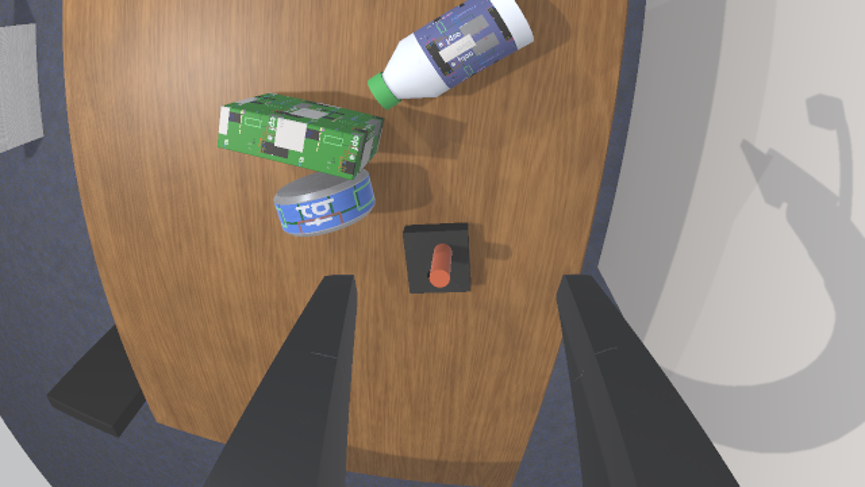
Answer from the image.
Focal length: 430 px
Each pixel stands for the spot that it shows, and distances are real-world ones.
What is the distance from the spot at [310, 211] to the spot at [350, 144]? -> 66 millimeters
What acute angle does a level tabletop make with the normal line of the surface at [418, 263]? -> 90°
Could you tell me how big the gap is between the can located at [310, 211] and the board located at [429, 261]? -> 41 millimeters
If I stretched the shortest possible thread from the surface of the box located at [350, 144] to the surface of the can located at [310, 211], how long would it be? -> 8 millimeters
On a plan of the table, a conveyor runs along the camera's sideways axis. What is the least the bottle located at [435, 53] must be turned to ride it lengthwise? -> 32°
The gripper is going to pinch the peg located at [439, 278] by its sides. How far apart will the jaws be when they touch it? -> 17 millimeters
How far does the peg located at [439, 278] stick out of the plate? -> 50 millimeters
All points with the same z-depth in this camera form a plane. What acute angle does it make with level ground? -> 26°
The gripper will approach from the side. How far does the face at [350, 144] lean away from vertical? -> 89°
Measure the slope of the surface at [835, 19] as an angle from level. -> 90°
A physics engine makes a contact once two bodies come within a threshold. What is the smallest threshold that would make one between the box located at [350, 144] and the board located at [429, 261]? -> 76 millimeters
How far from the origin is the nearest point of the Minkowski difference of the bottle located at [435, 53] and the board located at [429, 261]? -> 115 millimeters
